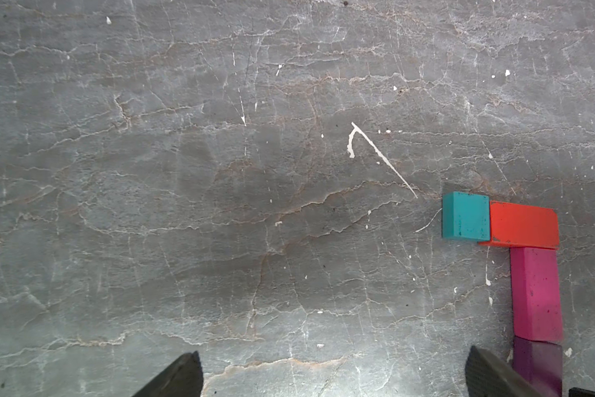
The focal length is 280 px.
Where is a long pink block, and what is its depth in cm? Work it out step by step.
Pixel: (534, 267)
Edges: (512, 296), (559, 293)
Apparent size = sqrt((559 - 512)**2 + (296 - 293)**2) = 47 px
Actual size ~ 3.3 cm
Distance from the camera = focal length * actual size / apparent size = 280 * 3.3 / 47 = 19.7 cm
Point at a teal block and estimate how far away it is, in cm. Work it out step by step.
Pixel: (466, 208)
Edges: (442, 216), (489, 216)
Apparent size = 489 - 442 = 47 px
Actual size ~ 3.3 cm
Distance from the camera = focal length * actual size / apparent size = 280 * 3.3 / 47 = 19.7 cm
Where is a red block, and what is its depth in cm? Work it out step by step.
Pixel: (523, 225)
Edges: (518, 246), (522, 204)
Apparent size = sqrt((522 - 518)**2 + (246 - 204)**2) = 42 px
Actual size ~ 3.0 cm
Distance from the camera = focal length * actual size / apparent size = 280 * 3.0 / 42 = 20.0 cm
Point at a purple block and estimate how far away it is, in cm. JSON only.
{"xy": [537, 363], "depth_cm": 19.1}
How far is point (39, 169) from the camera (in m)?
0.156
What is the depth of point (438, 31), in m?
0.234
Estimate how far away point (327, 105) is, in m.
0.201
